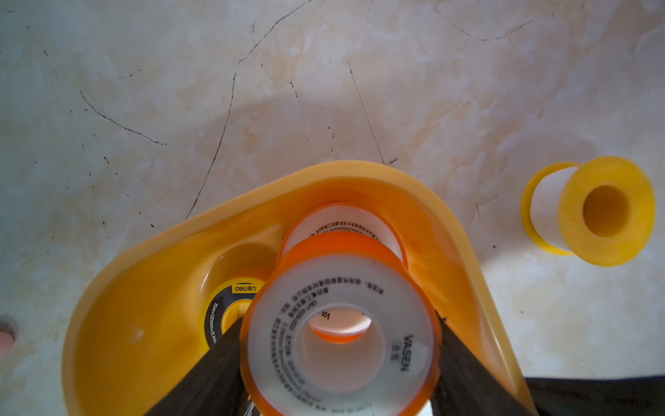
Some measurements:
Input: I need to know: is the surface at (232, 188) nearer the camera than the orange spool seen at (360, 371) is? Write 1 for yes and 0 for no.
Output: 0
